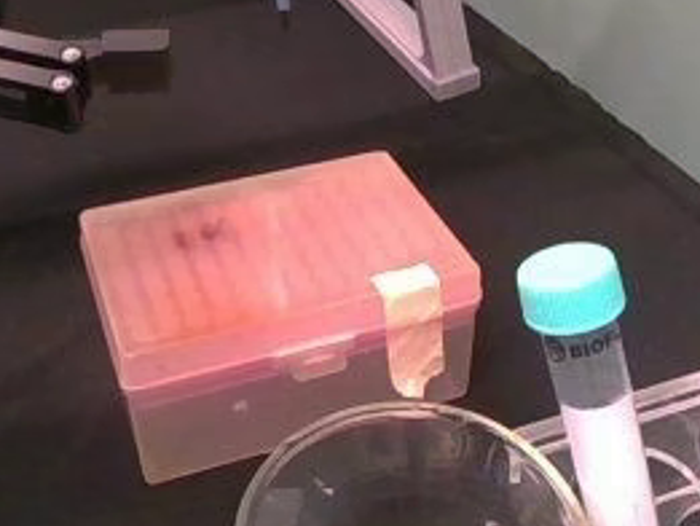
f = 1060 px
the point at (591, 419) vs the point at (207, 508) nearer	The point at (591, 419).
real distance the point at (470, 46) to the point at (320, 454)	18 in.
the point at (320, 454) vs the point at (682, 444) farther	The point at (682, 444).
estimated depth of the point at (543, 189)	18 in.
